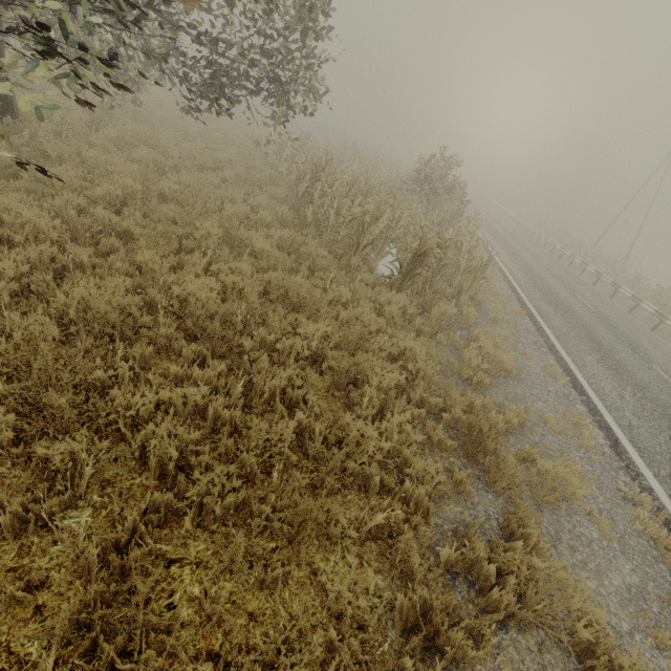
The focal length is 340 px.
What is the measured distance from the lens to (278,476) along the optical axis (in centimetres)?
354

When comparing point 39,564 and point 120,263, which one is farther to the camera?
point 120,263

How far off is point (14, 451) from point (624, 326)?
17709 mm

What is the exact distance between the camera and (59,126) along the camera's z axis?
847 cm

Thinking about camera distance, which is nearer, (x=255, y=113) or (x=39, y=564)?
(x=39, y=564)

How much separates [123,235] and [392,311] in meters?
5.36

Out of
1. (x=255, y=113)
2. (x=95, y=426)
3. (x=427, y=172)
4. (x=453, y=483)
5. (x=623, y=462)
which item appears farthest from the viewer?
(x=255, y=113)

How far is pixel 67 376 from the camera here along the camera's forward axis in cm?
297

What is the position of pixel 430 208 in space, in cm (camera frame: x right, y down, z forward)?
(531, -713, 1878)

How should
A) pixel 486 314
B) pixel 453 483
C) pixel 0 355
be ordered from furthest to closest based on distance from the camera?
1. pixel 486 314
2. pixel 453 483
3. pixel 0 355

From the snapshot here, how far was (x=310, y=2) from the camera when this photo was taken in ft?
26.9

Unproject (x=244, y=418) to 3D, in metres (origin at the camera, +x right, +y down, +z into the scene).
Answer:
(-1.00, 0.92, 3.71)

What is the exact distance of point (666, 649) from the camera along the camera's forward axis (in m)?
3.23

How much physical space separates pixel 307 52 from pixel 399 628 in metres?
11.0

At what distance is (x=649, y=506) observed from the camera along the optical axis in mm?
4824

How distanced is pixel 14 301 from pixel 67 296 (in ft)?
2.46

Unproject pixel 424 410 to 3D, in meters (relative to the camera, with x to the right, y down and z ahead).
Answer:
(1.25, 1.06, 4.74)

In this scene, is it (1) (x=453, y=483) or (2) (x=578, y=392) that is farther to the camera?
(2) (x=578, y=392)

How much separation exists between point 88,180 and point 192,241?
10.9 ft

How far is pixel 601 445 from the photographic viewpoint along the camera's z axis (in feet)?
19.4

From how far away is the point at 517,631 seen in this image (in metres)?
2.94

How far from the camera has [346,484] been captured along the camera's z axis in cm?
375

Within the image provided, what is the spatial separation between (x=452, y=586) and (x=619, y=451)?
4.74m
